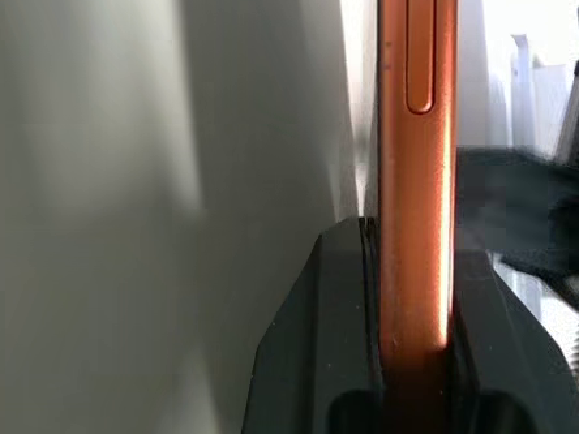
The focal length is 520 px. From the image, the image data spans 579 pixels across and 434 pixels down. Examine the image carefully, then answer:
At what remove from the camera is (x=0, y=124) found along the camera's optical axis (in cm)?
6.6

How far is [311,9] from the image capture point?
12.1 cm

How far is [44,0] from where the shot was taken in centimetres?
7.0

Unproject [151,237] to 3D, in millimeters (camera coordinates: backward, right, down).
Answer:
(-81, -21, 3)

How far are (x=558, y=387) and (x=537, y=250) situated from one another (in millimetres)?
99

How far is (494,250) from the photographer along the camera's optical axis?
0.468 ft

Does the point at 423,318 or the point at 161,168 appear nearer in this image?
the point at 423,318

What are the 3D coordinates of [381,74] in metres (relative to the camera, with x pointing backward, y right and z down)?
(-0.064, 0.012, -0.018)

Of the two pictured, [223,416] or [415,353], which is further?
[223,416]

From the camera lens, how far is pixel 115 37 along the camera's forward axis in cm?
7.8

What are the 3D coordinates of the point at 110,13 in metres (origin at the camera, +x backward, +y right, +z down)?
(-0.077, -0.026, -0.030)

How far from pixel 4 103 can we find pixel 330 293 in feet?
0.158

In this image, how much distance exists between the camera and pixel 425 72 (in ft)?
0.204

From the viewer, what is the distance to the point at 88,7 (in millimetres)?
74

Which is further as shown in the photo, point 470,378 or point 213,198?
point 213,198

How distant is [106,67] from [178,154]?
17 mm

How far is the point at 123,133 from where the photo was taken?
7.8cm

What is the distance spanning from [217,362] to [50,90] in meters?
0.050

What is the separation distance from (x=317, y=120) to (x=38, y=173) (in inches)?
2.59

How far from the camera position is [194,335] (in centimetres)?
8.6
